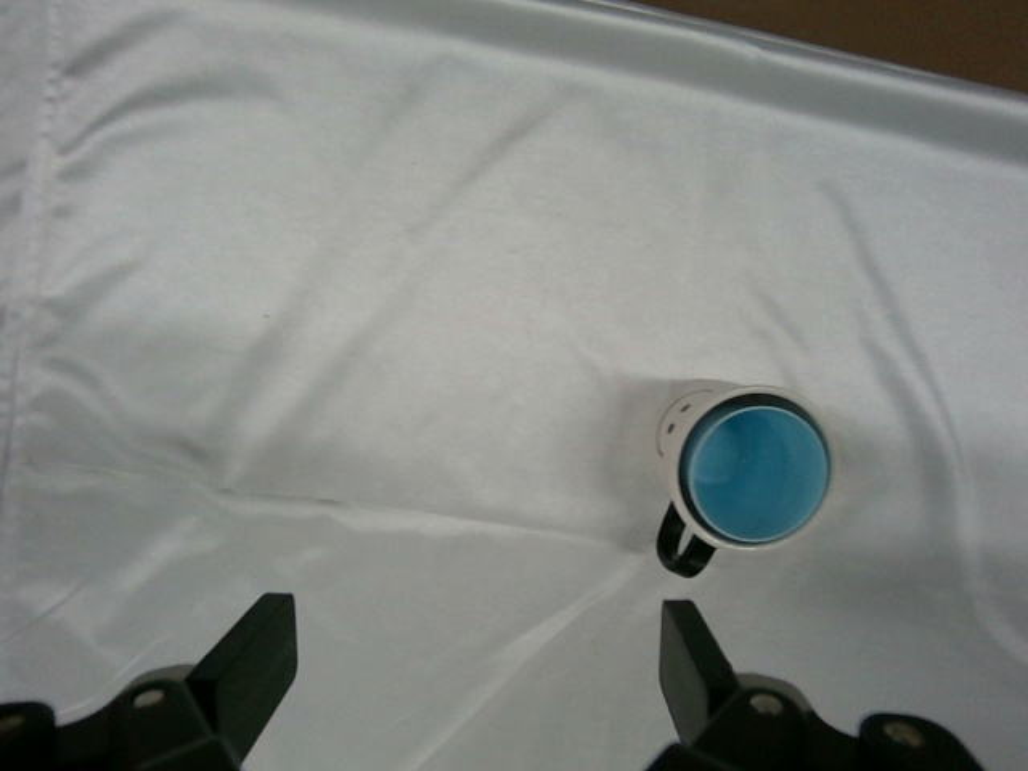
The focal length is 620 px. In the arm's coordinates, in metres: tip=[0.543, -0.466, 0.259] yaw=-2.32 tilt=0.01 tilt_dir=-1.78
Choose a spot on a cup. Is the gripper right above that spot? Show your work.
Cup: pixel (754, 476)
Spot straight below the gripper: (499, 452)
Gap right in the picture: about 0.164 m
Gap up in the picture: about -0.015 m
Picture right, in the arm's axes = (cos(yaw), sin(yaw)) = (cos(-2.32), sin(-2.32)) = (-0.681, -0.732)
Picture up, in the arm's axes = (-sin(yaw), cos(yaw)) = (0.732, -0.681)
Move = gap right * picture right + gap up * picture up = 0.164 * (-0.681, -0.732) + (-0.015) * (0.732, -0.681) = (-0.123, -0.110) m
Goal = tip + move = (0.543, -0.466) + (-0.123, -0.110) = (0.420, -0.576) m
Length of the move = sqrt((-0.123)^2 + (-0.110)^2) = 0.165 m
Lined up (within 0.02 m)? 0.165 >= 0.02, so no
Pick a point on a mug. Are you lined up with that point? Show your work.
Mug: pixel (686, 416)
Spot straight below the gripper: (499, 452)
Gap right in the picture: about 0.108 m
Gap up in the picture: about 0.031 m
Picture right, in the arm's axes = (cos(yaw), sin(yaw)) = (cos(-2.32), sin(-2.32)) = (-0.681, -0.732)
Picture up, in the arm's axes = (-sin(yaw), cos(yaw)) = (0.732, -0.681)
Move = gap right * picture right + gap up * picture up = 0.108 * (-0.681, -0.732) + 0.031 * (0.732, -0.681) = (-0.051, -0.100) m
Goal = tip + move = (0.543, -0.466) + (-0.051, -0.100) = (0.492, -0.566) m
Length of the move = sqrt((-0.051)^2 + (-0.100)^2) = 0.112 m
Lined up (within 0.02 m)? 0.112 >= 0.02, so no
